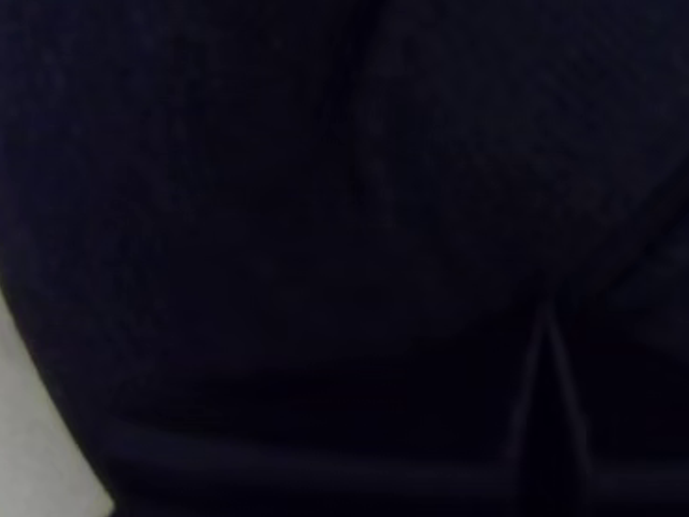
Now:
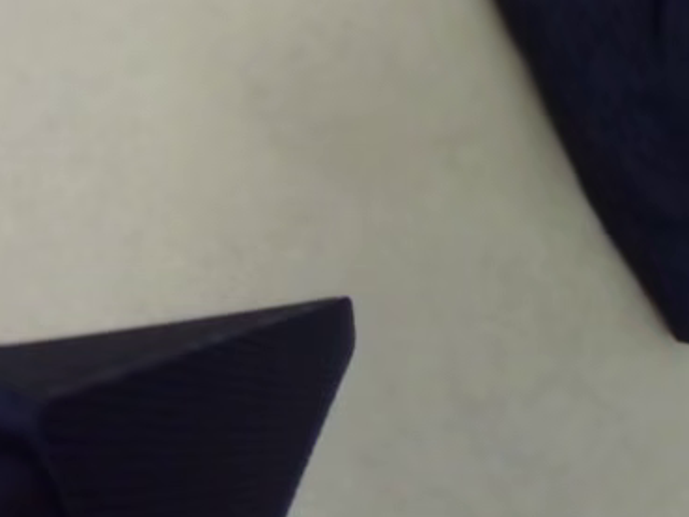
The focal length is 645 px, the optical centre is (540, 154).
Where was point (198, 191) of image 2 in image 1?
out of view
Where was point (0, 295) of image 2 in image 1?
out of view
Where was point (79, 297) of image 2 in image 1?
out of view
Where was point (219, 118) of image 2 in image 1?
out of view
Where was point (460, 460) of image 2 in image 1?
out of view
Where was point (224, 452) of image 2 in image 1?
on the gripper
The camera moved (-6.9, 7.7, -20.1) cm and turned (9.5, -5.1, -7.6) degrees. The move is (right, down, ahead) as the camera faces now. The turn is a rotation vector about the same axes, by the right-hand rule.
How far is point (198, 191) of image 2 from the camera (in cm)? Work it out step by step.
Match in image 1: out of view, so can't triangulate
Depth by eye ≈ 21.8 cm
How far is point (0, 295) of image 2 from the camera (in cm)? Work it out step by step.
Match in image 1: out of view, so can't triangulate
Depth by eye ≈ 17.8 cm
